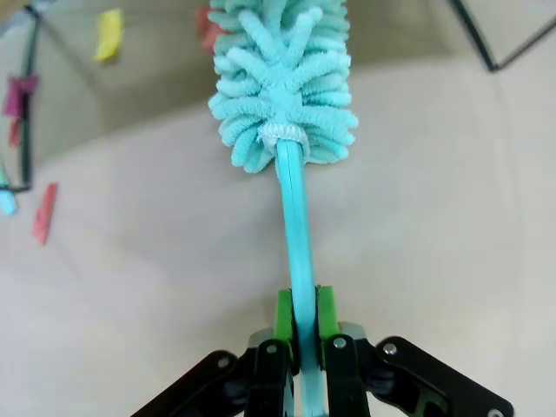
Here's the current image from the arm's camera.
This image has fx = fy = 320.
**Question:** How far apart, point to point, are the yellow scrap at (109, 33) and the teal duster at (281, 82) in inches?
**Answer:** 7.4 inches

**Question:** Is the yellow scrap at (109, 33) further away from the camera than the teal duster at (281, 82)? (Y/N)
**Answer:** Y

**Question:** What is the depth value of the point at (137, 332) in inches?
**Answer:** 7.8 inches

